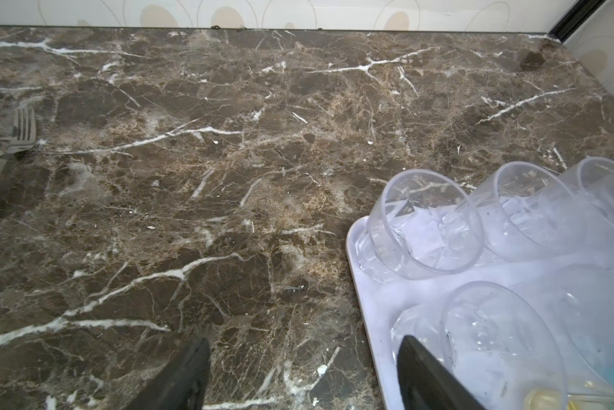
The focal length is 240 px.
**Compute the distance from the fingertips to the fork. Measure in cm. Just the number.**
38.1

